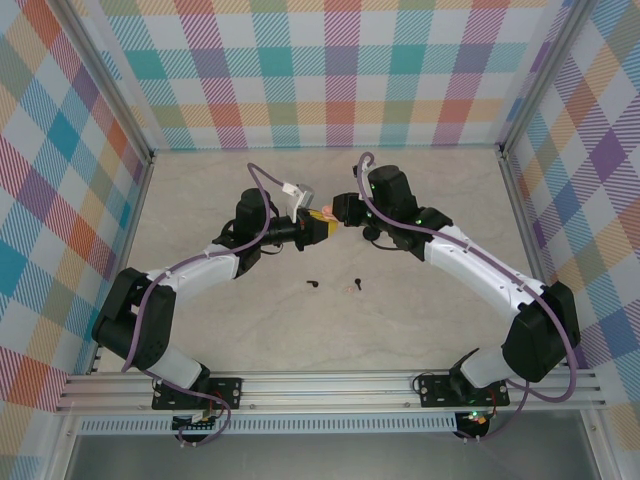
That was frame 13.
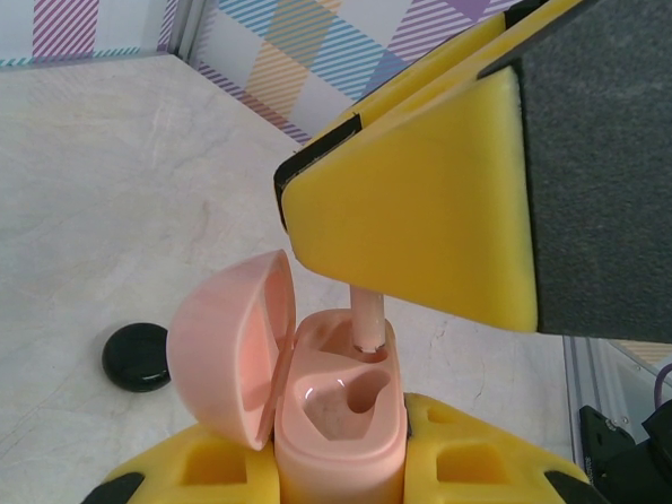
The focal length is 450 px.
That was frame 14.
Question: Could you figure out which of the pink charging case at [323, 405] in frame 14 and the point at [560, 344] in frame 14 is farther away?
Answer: point at [560, 344] in frame 14

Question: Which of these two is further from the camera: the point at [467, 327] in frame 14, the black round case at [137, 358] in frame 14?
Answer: point at [467, 327] in frame 14

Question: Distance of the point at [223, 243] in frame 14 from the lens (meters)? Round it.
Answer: 0.43

